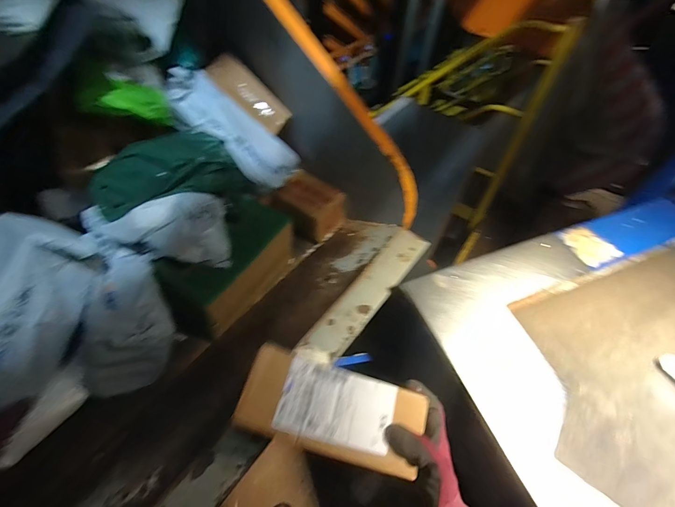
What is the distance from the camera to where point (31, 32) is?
36.9cm

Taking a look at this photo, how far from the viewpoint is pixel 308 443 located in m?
0.34

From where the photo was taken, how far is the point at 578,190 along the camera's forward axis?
1791mm

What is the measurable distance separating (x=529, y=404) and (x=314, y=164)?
2.315ft

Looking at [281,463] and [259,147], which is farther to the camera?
[281,463]

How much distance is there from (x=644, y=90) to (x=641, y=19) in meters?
0.33

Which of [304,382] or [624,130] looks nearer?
[304,382]

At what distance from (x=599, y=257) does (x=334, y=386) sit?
2.187ft

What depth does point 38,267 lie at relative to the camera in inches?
18.34

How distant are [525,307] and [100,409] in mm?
817

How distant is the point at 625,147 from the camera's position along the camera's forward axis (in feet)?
5.39

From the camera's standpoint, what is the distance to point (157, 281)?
1.890 ft

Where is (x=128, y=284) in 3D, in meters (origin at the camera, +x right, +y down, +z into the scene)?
(-0.368, 0.054, 0.558)

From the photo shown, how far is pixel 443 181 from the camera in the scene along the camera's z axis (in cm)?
152.9

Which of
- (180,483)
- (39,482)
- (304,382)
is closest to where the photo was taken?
(304,382)

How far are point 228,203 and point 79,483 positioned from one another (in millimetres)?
510

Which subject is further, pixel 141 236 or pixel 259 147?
pixel 259 147

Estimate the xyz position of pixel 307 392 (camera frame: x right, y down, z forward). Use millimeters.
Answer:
(-34, 155, 357)

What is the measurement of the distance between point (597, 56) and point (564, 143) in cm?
38.6

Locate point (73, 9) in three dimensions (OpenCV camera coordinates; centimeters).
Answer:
(-32.3, -29.8, 38.8)

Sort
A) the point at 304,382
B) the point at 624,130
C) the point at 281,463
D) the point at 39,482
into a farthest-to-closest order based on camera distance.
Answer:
the point at 624,130 > the point at 281,463 > the point at 39,482 > the point at 304,382

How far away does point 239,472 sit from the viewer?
1.473ft

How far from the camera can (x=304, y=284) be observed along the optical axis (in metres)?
0.70
